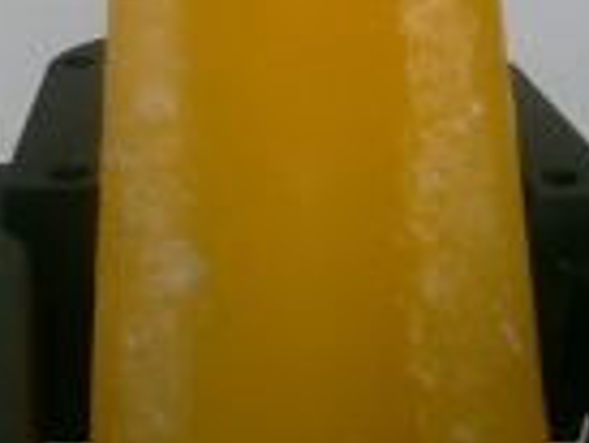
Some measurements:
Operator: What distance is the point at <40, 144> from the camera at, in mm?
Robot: 89
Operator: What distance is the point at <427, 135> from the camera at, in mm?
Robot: 76
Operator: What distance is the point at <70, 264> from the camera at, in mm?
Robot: 83
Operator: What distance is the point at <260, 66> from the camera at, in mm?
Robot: 76
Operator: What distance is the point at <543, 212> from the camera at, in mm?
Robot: 84
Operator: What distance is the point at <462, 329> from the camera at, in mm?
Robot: 73
